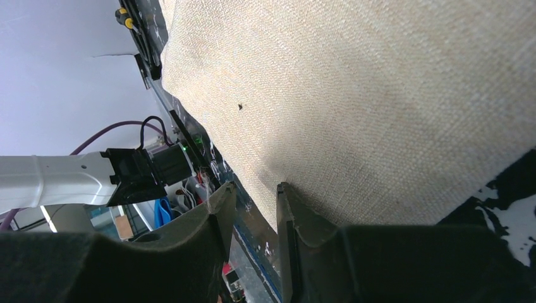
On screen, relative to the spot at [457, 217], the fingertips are higher.
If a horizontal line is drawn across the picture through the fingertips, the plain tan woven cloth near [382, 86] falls above it.
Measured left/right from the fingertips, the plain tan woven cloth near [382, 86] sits 4.7 cm right.
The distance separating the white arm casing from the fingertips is 31.6 cm.
